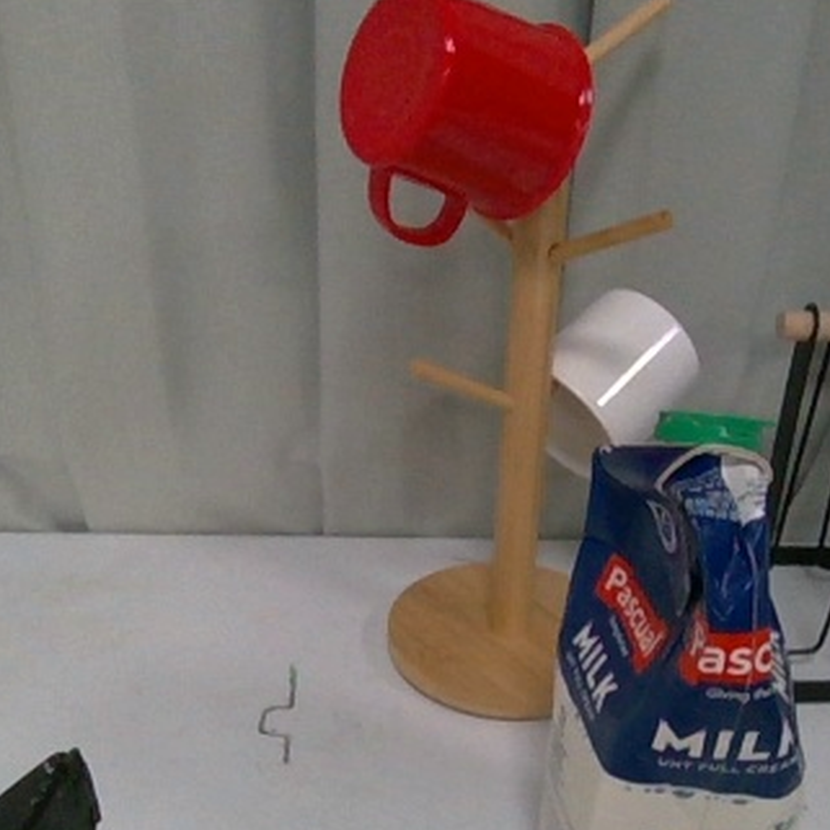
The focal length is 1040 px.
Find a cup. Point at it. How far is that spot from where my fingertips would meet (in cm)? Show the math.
Where the fingertips would meet: pixel (493, 763), depth: about 10.2 cm
Cup: pixel (464, 96), depth: about 34.8 cm
Forward = object depth - fingertip depth = 34.8 - 10.2 = 24.6 cm
Right of the fingertips: about 1.2 cm
Down from the fingertips: about -17.3 cm
Total distance = sqrt(forward^2 + right^2 + down^2) = sqrt(24.6^2 + 1.2^2 + (-17.3)^2) = 30.1 cm
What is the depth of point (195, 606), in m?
0.57
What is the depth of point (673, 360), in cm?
48.7
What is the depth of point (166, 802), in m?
0.45
